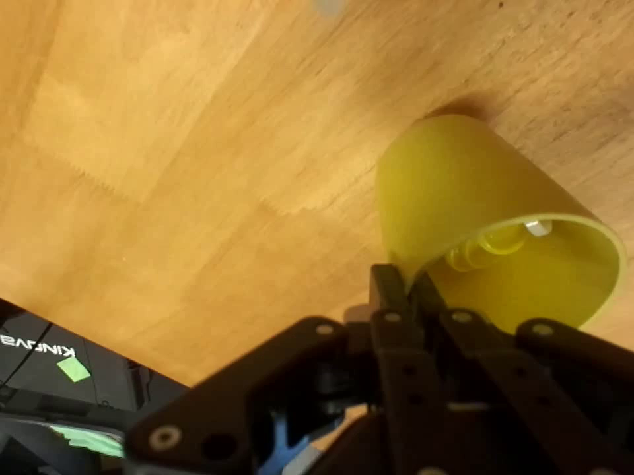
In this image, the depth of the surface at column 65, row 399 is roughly 1565 mm.
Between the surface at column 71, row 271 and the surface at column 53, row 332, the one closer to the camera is the surface at column 71, row 271.
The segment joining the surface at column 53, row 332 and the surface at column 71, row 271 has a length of 1109 mm.
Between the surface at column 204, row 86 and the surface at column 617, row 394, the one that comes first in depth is the surface at column 617, row 394.
